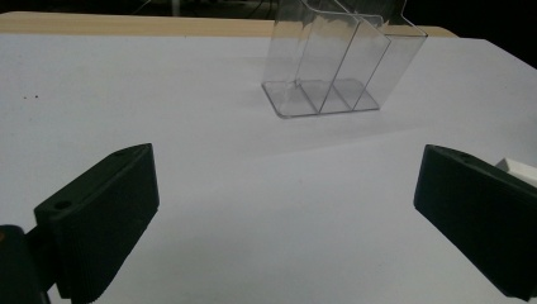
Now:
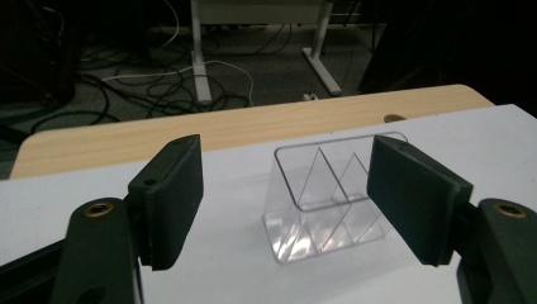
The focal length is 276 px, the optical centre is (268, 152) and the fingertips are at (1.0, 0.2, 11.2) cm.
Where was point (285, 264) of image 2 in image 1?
[287, 118]
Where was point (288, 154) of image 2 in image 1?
out of view
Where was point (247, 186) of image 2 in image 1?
[246, 64]
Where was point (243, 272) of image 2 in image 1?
[246, 121]
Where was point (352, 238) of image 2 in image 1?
[350, 106]
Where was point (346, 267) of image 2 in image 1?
[345, 126]
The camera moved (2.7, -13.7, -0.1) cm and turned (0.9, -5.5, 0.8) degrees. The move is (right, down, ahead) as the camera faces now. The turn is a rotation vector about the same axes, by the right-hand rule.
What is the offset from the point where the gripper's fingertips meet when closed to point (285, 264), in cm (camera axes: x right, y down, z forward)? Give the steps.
In image 1: (287, 118)
Lens distortion: small
Without the rotation = (287, 118) rotated by (-0.9, 5.5, -0.8) degrees = (313, 122)
Shift in y = 122 - 264 = -142 px
Pixels from centre = 122 - 152 = -30 px
Depth = (focal length * move down - pixels from centre * move ahead) / shift = (276 * (-13.7) - (-30) * (-0.1)) / (-142) = (-3781.2 - 3) / (-142) = -3784.2 / (-142) = 26.6 cm
Right of the camera = (x - centre x) * depth / focal length = (285 - 268) * 26.6 / 276 = 1.6 cm
Down from the camera = (y - centre y) * depth / focal length = (264 - 152) * 26.6 / 276 = 10.8 cm
Offset = (right, down, depth) - fingertips = (1.6, 10.8, 26.6) - (1.0, 0.2, 11.2) = (0.6, 10.6, 15.4) cm
Between the fingers? no
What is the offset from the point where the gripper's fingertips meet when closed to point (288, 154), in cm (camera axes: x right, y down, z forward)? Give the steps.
In image 1: out of view, so can't triangulate
Depth by eye ≈ 23.1 cm
Right of the camera = (x - centre x) * depth / focal length = (288 - 268) * 23.1 / 276 = 1.7 cm
Down from the camera = (y - centre y) * depth / focal length = (154 - 152) * 23.1 / 276 = 0.2 cm
Offset = (right, down, depth) - fingertips = (1.7, 0.2, 23.1) - (1.0, 0.2, 11.2) = (0.7, 0.0, 11.9) cm
Between the fingers? no
